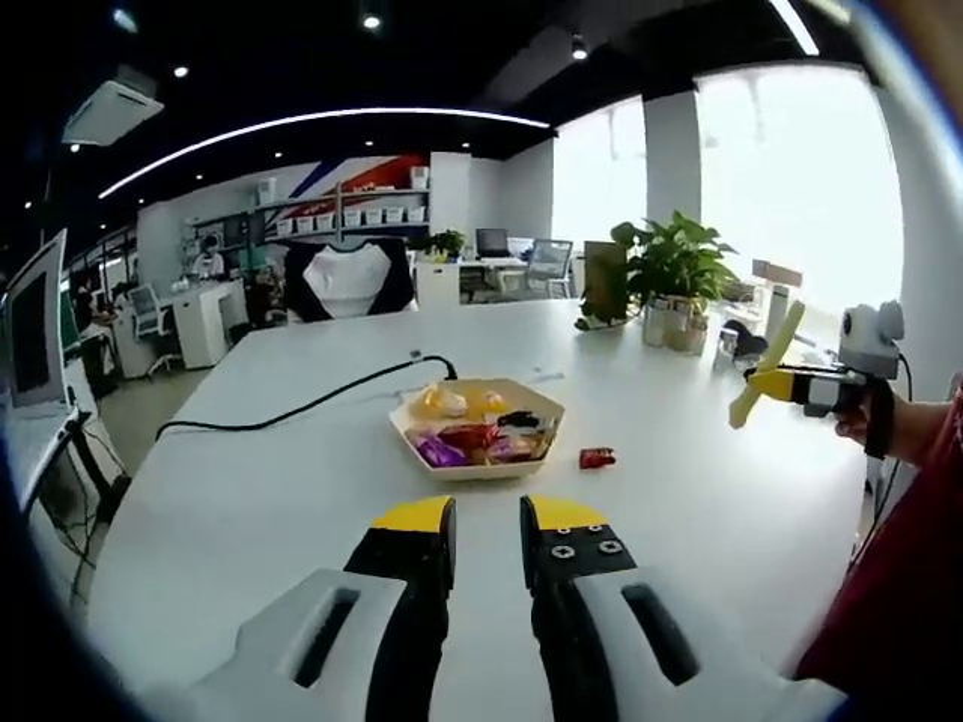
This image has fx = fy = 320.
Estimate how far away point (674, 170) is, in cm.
183.9
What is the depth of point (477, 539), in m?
0.242
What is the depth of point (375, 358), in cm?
59.4
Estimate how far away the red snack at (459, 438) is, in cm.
35.0
